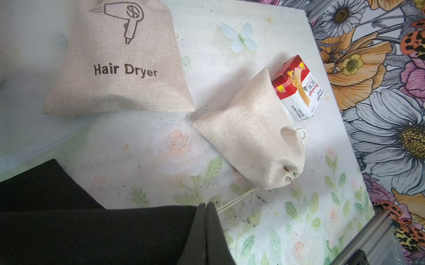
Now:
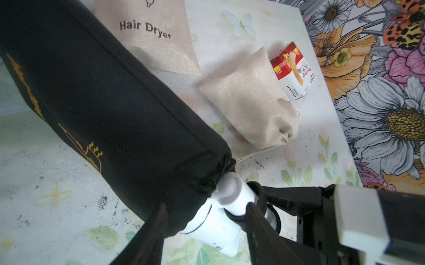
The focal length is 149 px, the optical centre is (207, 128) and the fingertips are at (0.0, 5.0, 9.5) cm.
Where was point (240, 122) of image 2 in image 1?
[239, 161]
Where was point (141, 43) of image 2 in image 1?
[120, 89]
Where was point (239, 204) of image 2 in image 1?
out of view
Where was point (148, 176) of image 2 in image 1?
out of view
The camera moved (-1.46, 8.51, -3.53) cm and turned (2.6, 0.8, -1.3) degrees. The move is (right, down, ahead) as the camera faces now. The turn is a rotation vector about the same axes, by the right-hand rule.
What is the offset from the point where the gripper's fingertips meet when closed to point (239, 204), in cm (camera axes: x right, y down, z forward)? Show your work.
In image 1: out of view, so can't triangulate
Depth ≈ 14.6 cm
Right of the camera ≈ 3.1 cm
Down from the camera ≈ 7.0 cm
Offset = (right, down, depth) − fingertips = (3.1, 7.0, 14.6) − (0.0, 5.0, 9.5) = (3.1, 2.0, 5.1) cm
Is that point where the fingertips would close? no
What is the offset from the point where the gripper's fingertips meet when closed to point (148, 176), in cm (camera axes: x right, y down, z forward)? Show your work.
In image 1: out of view, so can't triangulate
Depth ≈ 14.2 cm
Right of the camera ≈ -5.7 cm
Down from the camera ≈ 4.3 cm
Offset = (right, down, depth) − fingertips = (-5.7, 4.3, 14.2) − (0.0, 5.0, 9.5) = (-5.7, -0.7, 4.7) cm
Is that point where the fingertips would close? no
